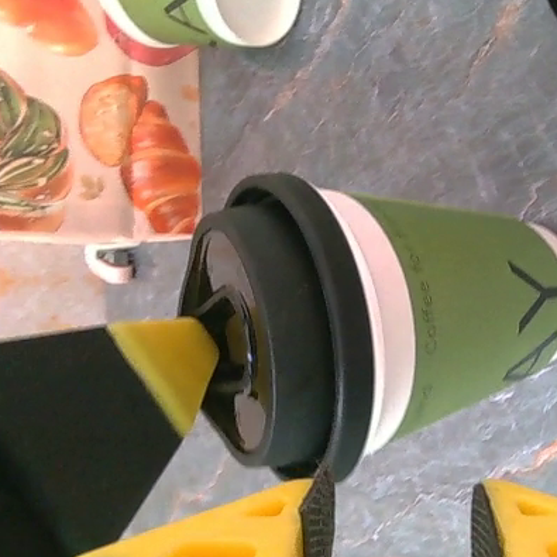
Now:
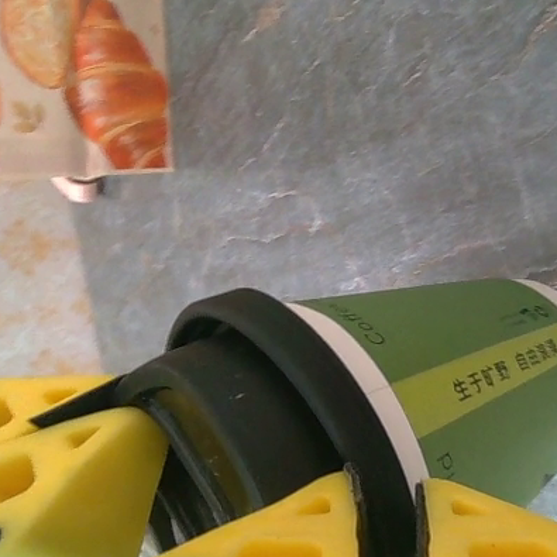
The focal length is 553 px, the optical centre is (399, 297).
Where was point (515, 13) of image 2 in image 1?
[459, 56]
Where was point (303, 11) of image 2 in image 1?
[310, 89]
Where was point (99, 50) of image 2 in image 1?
[149, 139]
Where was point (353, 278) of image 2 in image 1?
hidden
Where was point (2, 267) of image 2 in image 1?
hidden
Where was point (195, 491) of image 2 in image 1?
moved
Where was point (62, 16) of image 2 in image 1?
[124, 114]
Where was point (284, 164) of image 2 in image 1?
hidden
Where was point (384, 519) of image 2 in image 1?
moved
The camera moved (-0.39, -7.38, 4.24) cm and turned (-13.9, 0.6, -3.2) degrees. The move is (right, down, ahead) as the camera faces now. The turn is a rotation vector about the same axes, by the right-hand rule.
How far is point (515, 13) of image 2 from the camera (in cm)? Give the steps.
Same point in image 1: (459, 56)
Lens distortion: small
With the camera's turn undone = (459, 56) rotated by (13.9, -0.6, 3.2) degrees = (481, -122)
Shift in y = -122 - 13 = -135 px
Pixels from centre = -122 - 297 = -419 px
Depth = (focal length * move down - pixels from centre * move ahead) / shift = (553 * (-7.38) - (-419) * 4.24) / (-135) = (-4081.14 - (-1776.56)) / (-135) = -2304.58 / (-135) = 17.1 cm
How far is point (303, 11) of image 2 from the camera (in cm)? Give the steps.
Same point in image 1: (310, 89)
Lens distortion: small
With the camera's turn undone = (310, 89) rotated by (13.9, -0.6, 3.2) degrees = (309, -90)
Shift in y = -90 - 11 = -101 px
Pixels from centre = -90 - 297 = -387 px
Depth = (focal length * move down - pixels from centre * move ahead) / shift = (553 * (-7.38) - (-387) * 4.24) / (-101) = (-4081.14 - (-1640.88)) / (-101) = -2440.26 / (-101) = 24.2 cm
